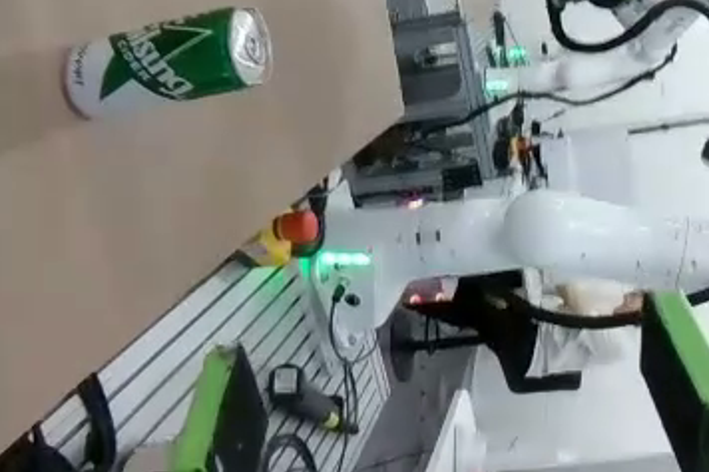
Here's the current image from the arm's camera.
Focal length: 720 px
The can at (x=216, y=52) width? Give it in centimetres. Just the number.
4.6
